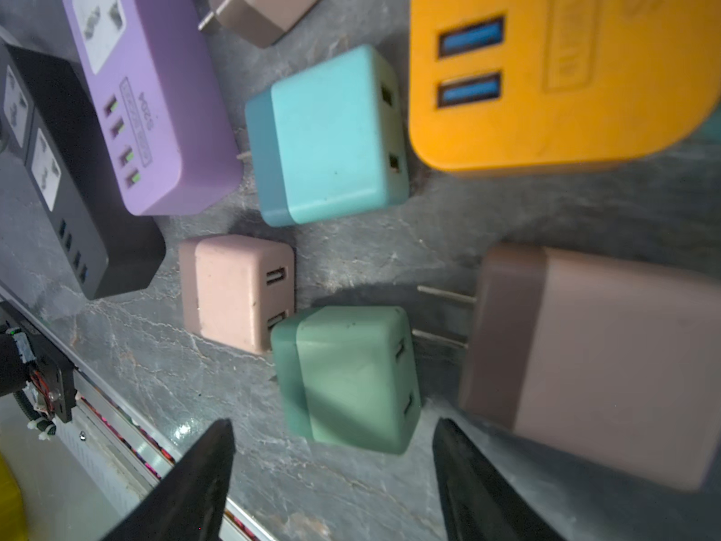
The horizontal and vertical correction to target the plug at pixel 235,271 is four centimetres left and three centimetres up.
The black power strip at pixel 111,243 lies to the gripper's left.
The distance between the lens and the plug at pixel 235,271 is twelve centimetres.
